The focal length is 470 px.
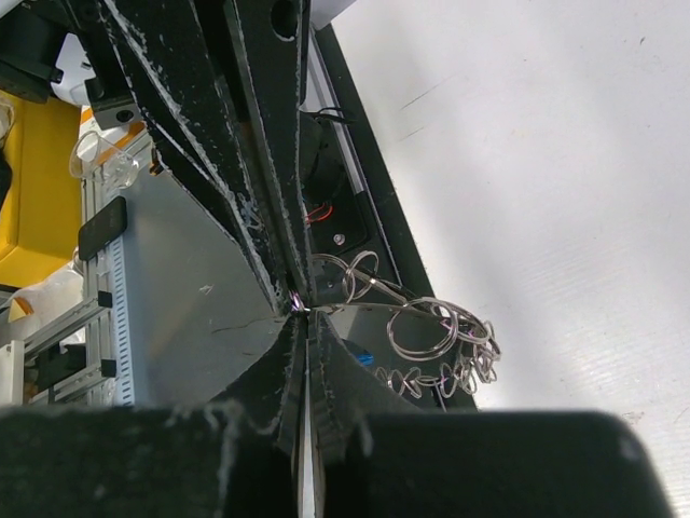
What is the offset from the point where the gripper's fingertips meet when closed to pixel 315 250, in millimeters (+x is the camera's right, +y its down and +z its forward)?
(-26, -29, 433)

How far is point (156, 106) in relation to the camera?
0.14 metres

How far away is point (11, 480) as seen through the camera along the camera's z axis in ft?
0.09

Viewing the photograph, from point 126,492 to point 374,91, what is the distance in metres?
0.62

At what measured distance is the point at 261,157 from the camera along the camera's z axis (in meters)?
0.13

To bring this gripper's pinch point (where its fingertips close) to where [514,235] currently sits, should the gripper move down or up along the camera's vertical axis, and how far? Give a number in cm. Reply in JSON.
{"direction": "up", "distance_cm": 4.2}

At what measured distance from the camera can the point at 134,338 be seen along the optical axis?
732 mm

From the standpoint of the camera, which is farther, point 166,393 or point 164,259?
point 164,259

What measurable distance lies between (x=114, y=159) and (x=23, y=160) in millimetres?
1834

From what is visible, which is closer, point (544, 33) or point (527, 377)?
point (527, 377)

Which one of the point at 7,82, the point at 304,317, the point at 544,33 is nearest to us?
the point at 304,317

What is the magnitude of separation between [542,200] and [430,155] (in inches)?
5.31

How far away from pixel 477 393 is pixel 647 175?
0.806ft

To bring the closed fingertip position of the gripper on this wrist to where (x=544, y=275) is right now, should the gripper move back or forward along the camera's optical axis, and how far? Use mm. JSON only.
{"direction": "forward", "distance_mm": 297}

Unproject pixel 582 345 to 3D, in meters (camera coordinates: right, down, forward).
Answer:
(0.205, 0.075, 0.416)

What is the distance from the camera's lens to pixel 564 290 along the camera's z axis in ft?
1.43

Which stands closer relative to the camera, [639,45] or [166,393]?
[639,45]

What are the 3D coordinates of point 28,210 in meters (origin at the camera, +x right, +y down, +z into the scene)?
(-1.522, -0.231, 2.121)

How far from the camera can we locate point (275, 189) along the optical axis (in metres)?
0.13

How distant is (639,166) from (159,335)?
0.65m

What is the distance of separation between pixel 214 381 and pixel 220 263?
167 mm

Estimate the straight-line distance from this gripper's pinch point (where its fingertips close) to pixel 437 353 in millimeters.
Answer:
332

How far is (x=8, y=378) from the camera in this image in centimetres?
80.9

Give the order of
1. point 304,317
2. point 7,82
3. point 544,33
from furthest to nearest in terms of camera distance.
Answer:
1. point 544,33
2. point 7,82
3. point 304,317

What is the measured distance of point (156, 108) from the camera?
144mm

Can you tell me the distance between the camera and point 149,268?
2.478ft

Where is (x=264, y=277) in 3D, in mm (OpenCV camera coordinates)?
(-24, 6, 137)
